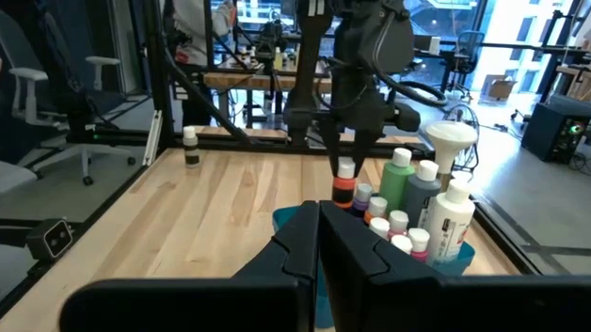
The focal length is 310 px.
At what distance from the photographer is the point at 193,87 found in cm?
77.1

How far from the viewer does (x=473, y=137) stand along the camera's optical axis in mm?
556

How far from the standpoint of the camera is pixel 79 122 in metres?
0.823

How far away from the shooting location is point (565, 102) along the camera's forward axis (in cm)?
279.2

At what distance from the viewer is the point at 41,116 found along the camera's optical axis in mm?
1986

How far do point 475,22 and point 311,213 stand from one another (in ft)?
16.263

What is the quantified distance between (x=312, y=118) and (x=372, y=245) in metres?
0.349

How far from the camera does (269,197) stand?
0.651 metres

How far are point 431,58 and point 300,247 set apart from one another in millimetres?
4685

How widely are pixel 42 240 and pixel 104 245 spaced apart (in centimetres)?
8.3

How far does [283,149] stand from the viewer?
84.6cm

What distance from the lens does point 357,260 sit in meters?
0.065

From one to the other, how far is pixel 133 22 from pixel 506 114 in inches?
184.00

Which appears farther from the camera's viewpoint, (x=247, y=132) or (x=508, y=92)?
(x=508, y=92)

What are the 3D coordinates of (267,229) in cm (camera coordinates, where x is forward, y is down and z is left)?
(55.1, 11.5, 5.0)

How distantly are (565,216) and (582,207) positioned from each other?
0.842 ft

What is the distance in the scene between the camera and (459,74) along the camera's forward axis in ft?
14.210

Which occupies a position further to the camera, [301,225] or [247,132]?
[247,132]

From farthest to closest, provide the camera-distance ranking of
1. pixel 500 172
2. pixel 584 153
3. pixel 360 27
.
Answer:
pixel 584 153 → pixel 500 172 → pixel 360 27

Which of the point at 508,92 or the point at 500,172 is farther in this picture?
the point at 508,92

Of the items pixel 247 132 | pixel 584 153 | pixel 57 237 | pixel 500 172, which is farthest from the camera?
pixel 584 153

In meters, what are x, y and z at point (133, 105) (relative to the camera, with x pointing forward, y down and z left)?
(3.463, -0.687, 1.851)

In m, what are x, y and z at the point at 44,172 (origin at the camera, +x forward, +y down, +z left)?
(2.159, 0.047, 1.794)
